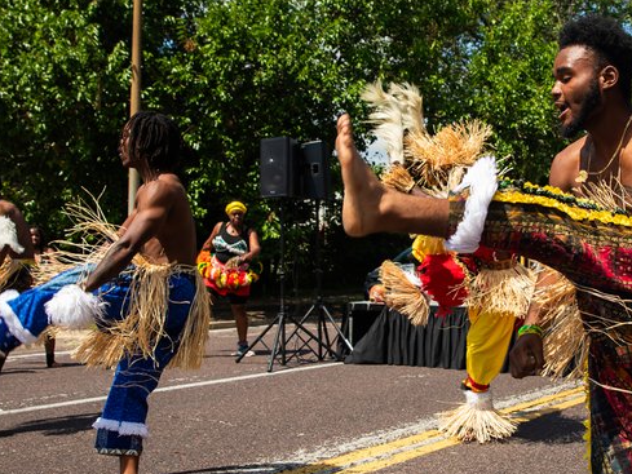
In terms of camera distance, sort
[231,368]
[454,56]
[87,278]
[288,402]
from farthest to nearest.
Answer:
1. [454,56]
2. [231,368]
3. [288,402]
4. [87,278]

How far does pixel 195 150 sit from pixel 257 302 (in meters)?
6.27

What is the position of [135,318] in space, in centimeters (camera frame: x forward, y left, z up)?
(478, 88, -40)

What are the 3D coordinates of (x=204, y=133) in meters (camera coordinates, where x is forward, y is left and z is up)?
(17.39, 1.98, 1.87)

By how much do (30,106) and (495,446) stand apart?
12.6m

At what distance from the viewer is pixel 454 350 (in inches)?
393

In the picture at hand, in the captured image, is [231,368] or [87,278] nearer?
[87,278]

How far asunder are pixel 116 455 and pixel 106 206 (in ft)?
46.8

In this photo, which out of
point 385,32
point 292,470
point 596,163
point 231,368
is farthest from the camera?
point 385,32

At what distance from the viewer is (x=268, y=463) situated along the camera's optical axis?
18.7ft

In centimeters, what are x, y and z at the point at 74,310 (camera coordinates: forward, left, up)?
(454, 111, -34)

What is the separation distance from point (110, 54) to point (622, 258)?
15.1m

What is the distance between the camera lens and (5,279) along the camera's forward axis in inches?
244

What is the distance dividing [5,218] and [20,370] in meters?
4.57

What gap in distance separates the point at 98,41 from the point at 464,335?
972cm

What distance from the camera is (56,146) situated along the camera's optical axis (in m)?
17.6

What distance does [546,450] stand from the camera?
19.2 feet

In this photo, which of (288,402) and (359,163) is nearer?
(359,163)

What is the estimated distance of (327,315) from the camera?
1110 cm

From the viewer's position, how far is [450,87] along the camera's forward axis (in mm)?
20534

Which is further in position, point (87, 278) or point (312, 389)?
point (312, 389)

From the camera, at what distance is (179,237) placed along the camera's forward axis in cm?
494

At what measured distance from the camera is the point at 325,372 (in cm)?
985
